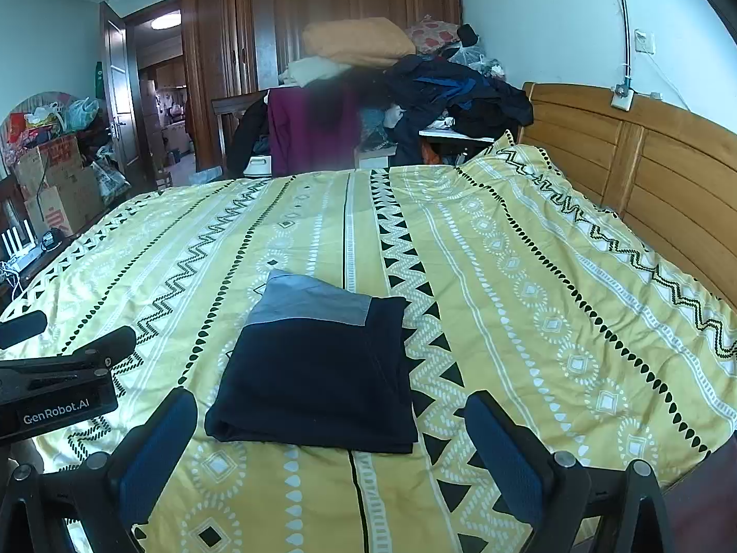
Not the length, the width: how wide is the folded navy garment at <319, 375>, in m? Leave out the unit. 0.261
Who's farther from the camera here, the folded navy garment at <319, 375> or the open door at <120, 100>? open door
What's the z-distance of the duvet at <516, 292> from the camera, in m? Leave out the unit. 0.539
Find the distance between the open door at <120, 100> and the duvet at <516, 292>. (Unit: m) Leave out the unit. 2.675
